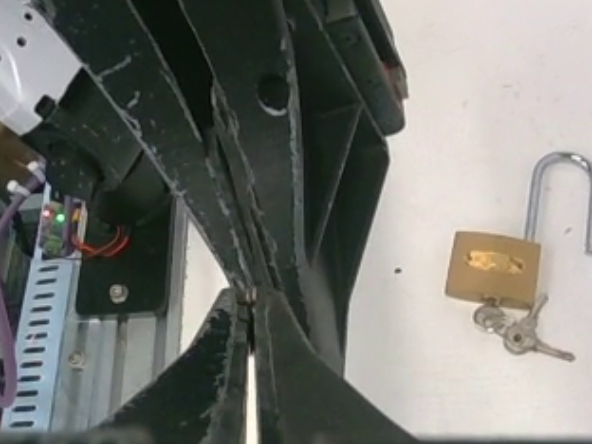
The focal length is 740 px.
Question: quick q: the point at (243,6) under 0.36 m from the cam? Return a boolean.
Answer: True

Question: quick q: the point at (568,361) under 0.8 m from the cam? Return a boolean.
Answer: True

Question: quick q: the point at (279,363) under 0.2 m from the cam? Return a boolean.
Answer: True

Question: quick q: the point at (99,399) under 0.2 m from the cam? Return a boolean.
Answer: False

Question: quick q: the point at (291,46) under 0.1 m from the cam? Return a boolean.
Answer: False

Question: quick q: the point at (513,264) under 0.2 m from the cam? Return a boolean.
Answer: False

